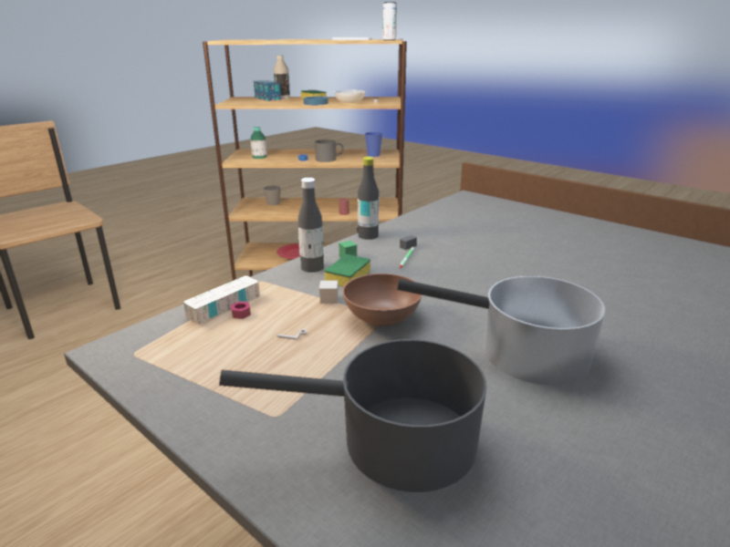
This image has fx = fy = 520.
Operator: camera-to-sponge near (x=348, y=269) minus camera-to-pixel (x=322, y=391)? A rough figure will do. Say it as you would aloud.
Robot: Twenty-one inches
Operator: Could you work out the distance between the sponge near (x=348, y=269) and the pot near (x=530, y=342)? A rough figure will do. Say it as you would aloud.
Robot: Twenty inches
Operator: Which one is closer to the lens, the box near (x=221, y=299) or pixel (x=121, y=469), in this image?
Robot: The box near (x=221, y=299)
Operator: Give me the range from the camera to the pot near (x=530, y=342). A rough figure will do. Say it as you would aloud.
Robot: Thirty-five inches
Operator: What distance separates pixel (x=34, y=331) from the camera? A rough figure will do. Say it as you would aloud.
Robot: Ninety-four inches
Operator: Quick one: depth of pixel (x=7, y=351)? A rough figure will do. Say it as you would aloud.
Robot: Eighty-eight inches
